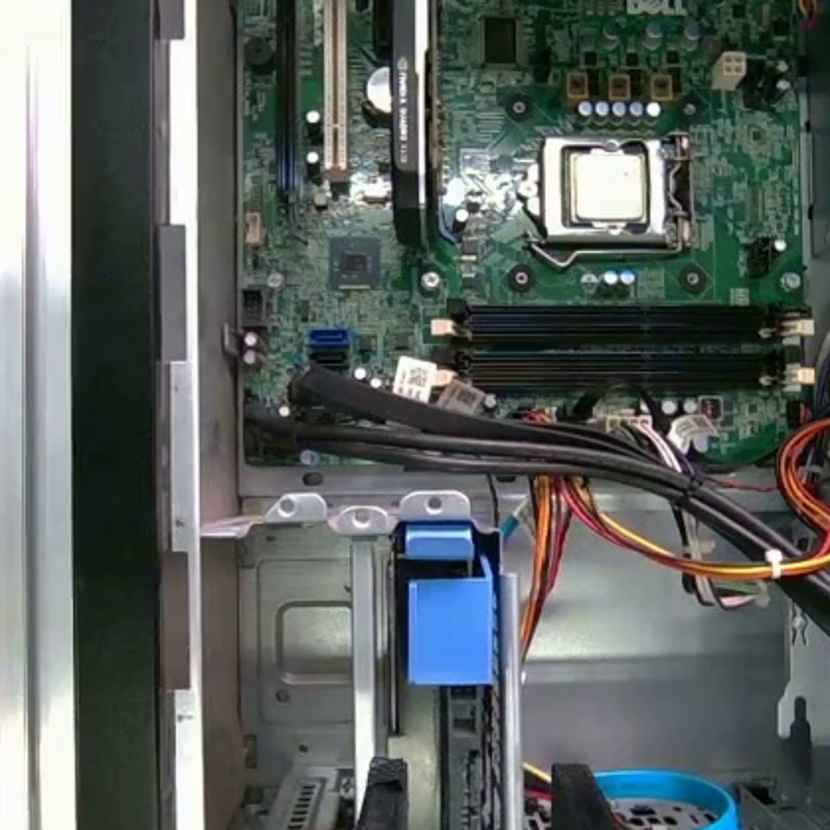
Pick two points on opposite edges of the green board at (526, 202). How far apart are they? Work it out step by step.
Physical size ≈ 24.5 cm
Opposite edges: (242, 202), (801, 202)
Size in the image = 801 - 242 = 559 px
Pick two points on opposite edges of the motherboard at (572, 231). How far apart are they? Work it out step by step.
Physical size ≈ 24.4 cm
Opposite edges: (242, 231), (801, 231)
Size in the image = 801 - 242 = 559 px
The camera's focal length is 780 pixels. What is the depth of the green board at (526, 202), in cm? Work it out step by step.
Distance from the camera = focal length * physical size / size in the image = 780 * 24.5 / 559 = 34.2 cm
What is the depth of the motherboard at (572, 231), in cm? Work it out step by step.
Distance from the camera = focal length * physical size / size in the image = 780 * 24.4 / 559 = 34.0 cm
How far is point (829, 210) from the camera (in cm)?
33.9
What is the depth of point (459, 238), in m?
0.336
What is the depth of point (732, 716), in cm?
35.4
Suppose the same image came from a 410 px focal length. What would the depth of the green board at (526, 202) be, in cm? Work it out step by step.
Distance from the camera = focal length * physical size / size in the image = 410 * 24.5 / 559 = 18.0 cm
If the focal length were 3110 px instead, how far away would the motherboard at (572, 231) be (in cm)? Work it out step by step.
Distance from the camera = focal length * physical size / size in the image = 3110 * 24.4 / 559 = 135.7 cm
